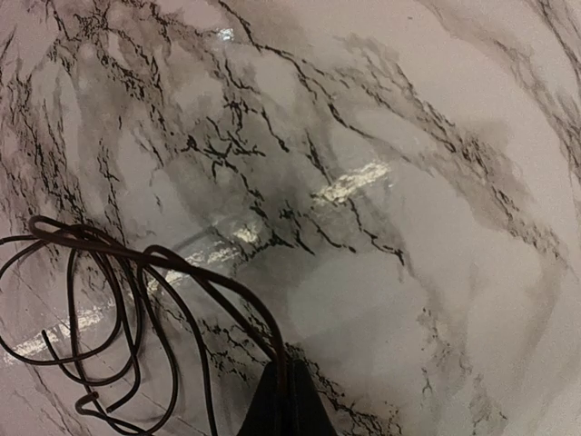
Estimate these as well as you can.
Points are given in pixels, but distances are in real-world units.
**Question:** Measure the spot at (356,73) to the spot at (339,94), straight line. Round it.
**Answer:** 0.01 m.

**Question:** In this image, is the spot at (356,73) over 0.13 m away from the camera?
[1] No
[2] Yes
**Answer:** [1] No

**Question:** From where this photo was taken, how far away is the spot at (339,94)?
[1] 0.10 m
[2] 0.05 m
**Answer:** [1] 0.10 m

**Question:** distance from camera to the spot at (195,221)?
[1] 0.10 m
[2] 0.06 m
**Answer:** [1] 0.10 m

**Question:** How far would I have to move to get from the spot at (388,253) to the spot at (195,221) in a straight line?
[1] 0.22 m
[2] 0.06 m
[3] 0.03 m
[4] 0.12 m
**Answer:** [2] 0.06 m

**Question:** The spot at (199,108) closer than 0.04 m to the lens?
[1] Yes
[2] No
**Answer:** [2] No

